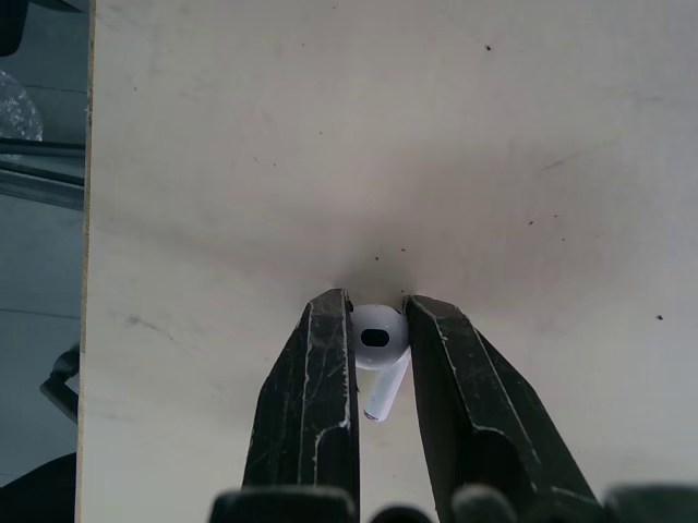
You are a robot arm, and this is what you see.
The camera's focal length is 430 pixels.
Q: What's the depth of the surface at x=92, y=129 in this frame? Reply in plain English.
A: The distance between the lens and the surface at x=92, y=129 is 3.5 inches.
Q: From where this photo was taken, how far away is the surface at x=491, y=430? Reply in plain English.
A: The surface at x=491, y=430 sits 2.3 inches from the camera.
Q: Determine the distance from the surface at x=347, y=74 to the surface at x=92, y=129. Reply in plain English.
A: distance from the surface at x=347, y=74 to the surface at x=92, y=129 is roughly 2.1 inches
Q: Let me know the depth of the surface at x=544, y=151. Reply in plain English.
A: Along the camera's viewing axis, the surface at x=544, y=151 is 3.4 inches out.
